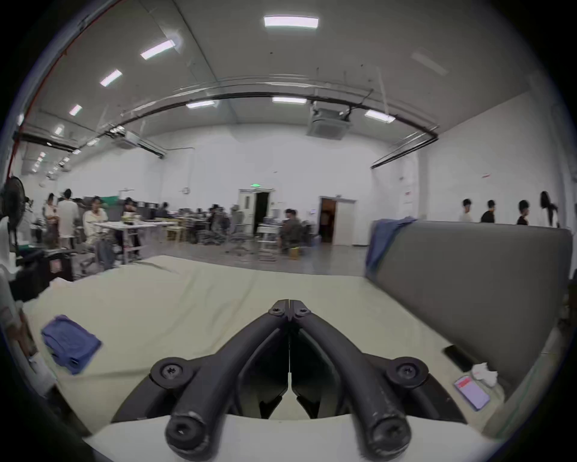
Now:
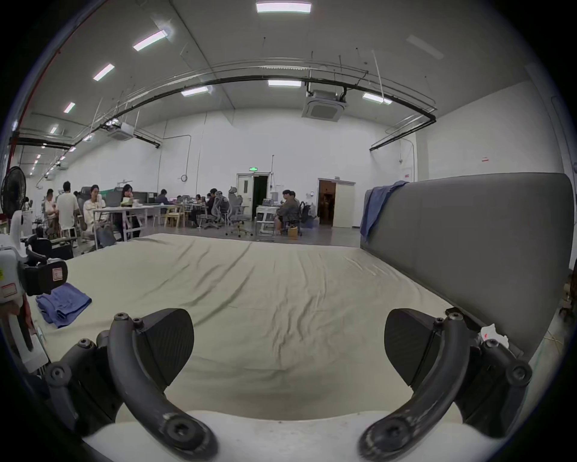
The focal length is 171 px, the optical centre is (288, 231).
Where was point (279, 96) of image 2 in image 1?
[283, 112]
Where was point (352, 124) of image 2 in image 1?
[354, 142]
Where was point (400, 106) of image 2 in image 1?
[403, 125]
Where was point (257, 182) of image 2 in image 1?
[258, 198]
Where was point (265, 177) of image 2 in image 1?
[267, 193]
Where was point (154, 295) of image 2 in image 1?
[167, 340]
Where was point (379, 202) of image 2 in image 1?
[385, 237]
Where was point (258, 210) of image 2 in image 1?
[259, 229]
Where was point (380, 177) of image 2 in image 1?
[381, 193]
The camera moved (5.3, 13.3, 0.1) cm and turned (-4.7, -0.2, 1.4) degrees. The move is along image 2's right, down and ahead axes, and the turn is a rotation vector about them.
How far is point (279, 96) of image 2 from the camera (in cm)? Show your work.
Match in image 1: (283, 112)
Lens distortion: too large to triangulate
Depth by eye: about 549.7 cm
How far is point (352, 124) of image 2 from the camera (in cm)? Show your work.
Match in image 1: (354, 142)
Lens distortion: too large to triangulate
Depth by eye: about 652.6 cm
